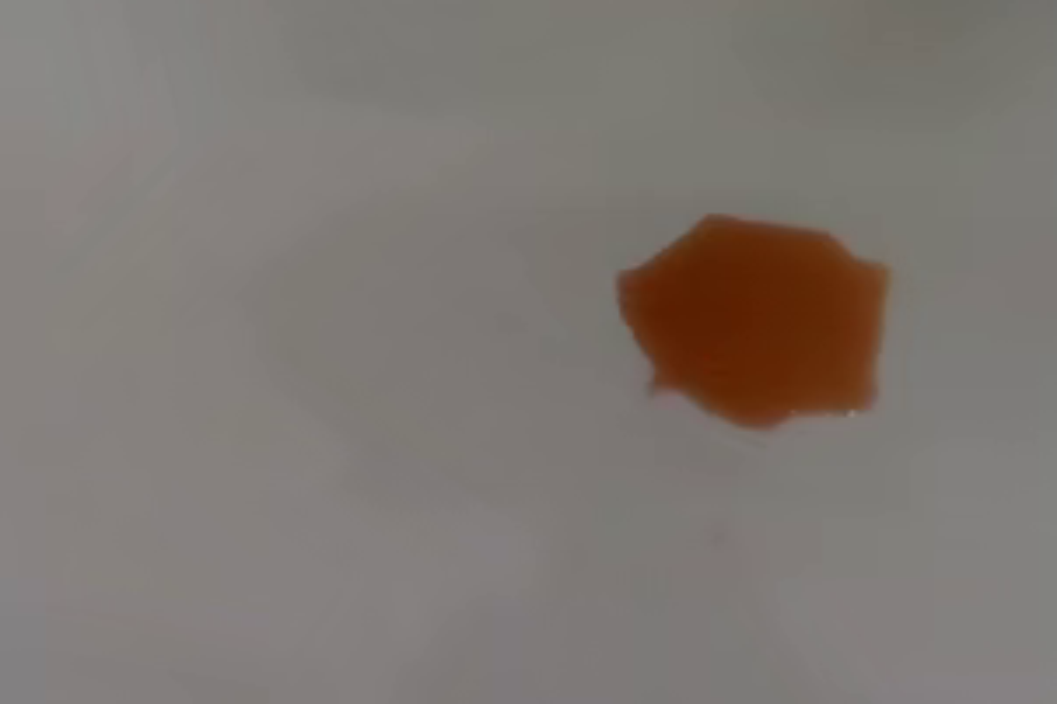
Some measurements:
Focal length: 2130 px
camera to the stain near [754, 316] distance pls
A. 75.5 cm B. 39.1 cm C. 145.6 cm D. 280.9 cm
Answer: B. 39.1 cm
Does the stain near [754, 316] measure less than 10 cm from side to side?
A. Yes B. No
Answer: A. Yes
